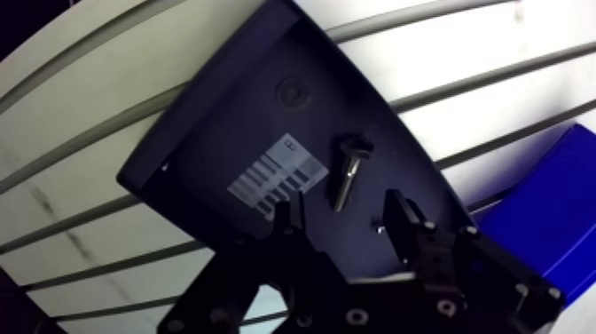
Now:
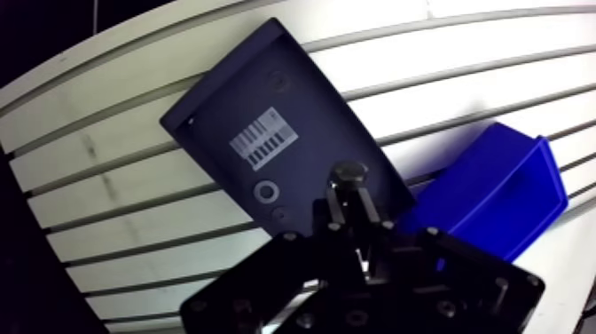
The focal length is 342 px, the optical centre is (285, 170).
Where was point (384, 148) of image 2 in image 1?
[446, 171]
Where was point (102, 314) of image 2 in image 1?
out of view
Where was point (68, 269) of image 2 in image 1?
[59, 322]
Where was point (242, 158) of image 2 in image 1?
[249, 206]
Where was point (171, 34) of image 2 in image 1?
[119, 32]
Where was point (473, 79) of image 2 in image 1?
[557, 71]
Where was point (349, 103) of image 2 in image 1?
[401, 115]
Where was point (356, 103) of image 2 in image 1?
[411, 114]
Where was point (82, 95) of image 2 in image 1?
[17, 137]
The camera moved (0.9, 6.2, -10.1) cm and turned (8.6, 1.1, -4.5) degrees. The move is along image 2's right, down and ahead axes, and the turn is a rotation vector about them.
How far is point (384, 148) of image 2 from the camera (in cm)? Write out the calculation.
Same point in image 1: (446, 171)
Lens distortion: too large to triangulate
Estimated depth ≈ 31.4 cm
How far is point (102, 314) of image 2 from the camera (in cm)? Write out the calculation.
Same point in image 1: out of view, so can't triangulate
Estimated depth ≈ 37.8 cm
